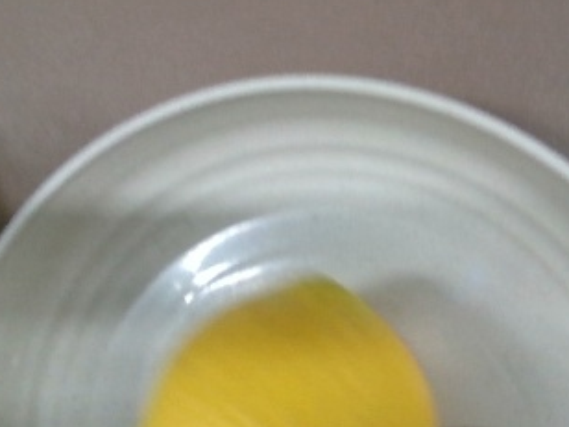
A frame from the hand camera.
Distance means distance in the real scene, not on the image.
what is distance between pixel (486, 252) and pixel (43, 379)
12.2 centimetres
what is distance between pixel (361, 217) and pixel (355, 346)
4.0 centimetres
what is distance between pixel (6, 17) and pixel (453, 132)
13.9 centimetres
depth from camera for pixel (486, 252)
16.2 centimetres
